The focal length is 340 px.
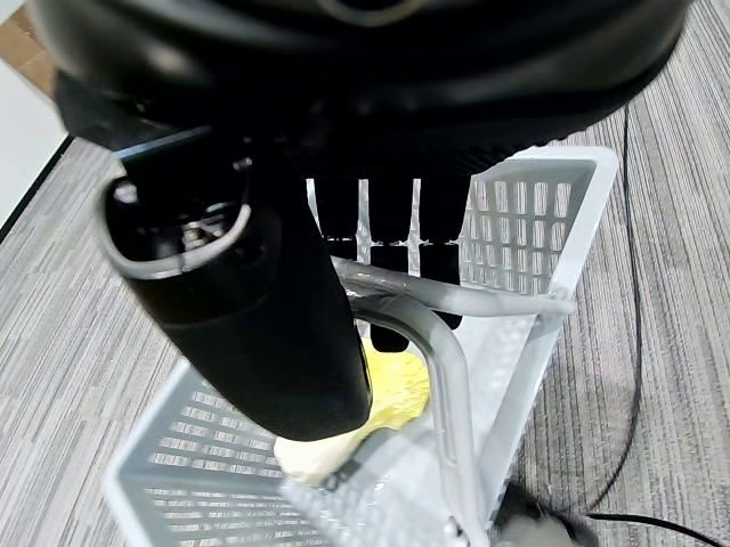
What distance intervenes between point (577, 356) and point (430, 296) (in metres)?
0.59

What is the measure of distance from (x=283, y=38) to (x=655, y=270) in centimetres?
75.9

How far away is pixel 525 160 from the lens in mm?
271

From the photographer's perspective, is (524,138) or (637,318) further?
(637,318)

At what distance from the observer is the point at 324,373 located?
2.71 inches

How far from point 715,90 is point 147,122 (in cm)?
106.6

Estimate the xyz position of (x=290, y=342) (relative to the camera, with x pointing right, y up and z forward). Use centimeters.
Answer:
(-1.3, -1.0, 6.1)

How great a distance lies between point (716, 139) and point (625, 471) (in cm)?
64.5

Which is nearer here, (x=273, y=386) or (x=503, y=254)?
(x=273, y=386)

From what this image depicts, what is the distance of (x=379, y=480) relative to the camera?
1.222 ft

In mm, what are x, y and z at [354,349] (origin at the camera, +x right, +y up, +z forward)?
(-2, -14, 74)

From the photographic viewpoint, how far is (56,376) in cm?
109.2

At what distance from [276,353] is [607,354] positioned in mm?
657

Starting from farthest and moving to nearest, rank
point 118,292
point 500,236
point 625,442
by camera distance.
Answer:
point 118,292
point 625,442
point 500,236

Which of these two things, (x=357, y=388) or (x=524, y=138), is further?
(x=357, y=388)

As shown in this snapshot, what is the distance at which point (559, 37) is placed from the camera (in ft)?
0.14

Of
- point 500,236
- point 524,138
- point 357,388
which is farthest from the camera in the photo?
point 500,236

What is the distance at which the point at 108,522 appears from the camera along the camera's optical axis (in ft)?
2.44

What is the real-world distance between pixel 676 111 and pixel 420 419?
2.795ft

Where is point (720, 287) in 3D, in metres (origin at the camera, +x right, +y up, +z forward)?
(0.571, -0.006, 0.543)

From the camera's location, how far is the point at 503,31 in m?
0.04

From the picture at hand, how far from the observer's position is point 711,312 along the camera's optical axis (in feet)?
1.74

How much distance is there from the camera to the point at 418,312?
0.11 meters
